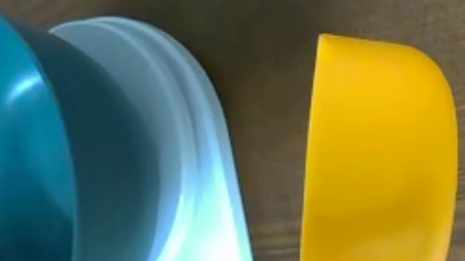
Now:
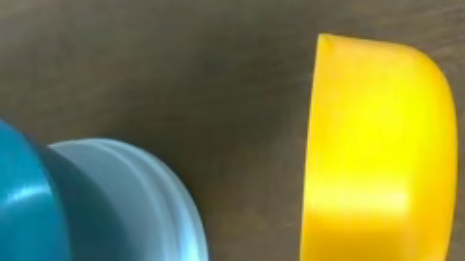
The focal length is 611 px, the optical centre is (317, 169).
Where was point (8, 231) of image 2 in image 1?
[22, 124]
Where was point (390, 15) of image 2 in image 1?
out of view
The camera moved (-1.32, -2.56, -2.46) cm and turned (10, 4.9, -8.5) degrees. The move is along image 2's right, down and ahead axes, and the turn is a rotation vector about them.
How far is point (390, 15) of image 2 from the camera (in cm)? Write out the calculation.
Same point in image 1: out of view, so can't triangulate
Depth by eye ~ 31.8 cm
